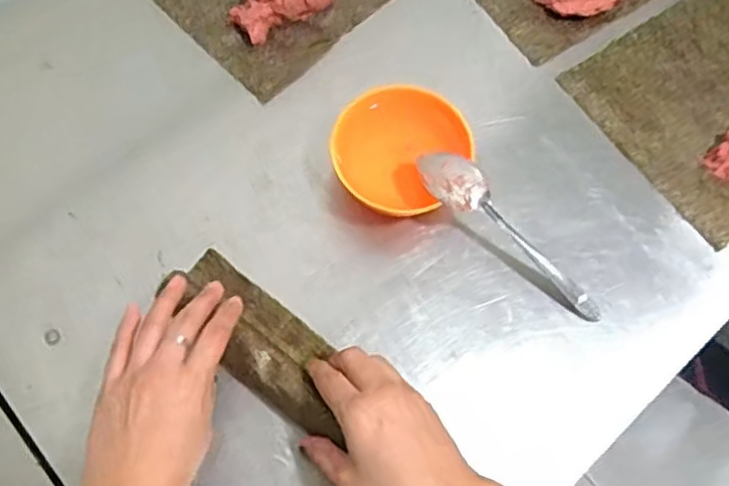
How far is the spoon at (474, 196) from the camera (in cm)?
50.7
